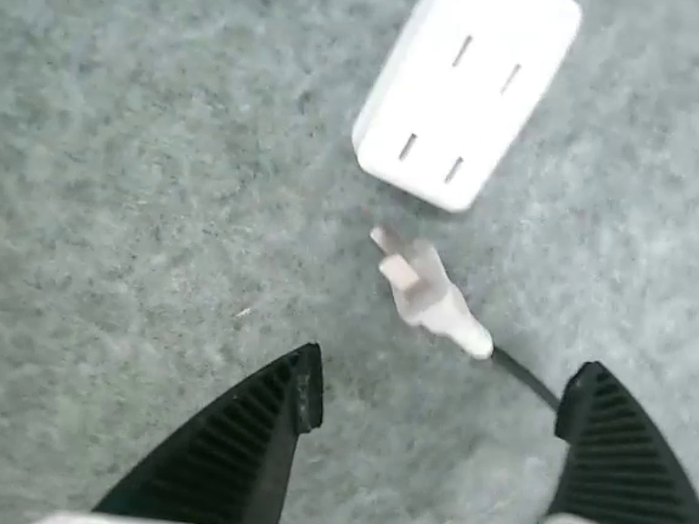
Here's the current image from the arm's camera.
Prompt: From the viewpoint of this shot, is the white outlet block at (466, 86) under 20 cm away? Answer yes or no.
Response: Yes.

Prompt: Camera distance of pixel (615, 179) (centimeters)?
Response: 15.0 cm.

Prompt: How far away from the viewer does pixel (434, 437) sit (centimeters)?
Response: 19.2 cm.

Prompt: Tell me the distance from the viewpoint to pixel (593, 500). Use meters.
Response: 0.081 m.

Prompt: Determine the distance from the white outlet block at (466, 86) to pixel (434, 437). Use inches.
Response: 4.9 in.

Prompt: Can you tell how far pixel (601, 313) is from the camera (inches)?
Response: 6.8 in.

